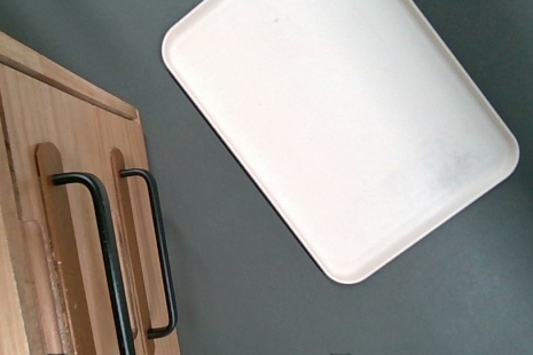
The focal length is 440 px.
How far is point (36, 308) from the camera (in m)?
0.245
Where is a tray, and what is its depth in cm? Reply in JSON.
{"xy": [310, 61], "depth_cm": 52.3}
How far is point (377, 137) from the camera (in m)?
0.525
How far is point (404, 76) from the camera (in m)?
0.516
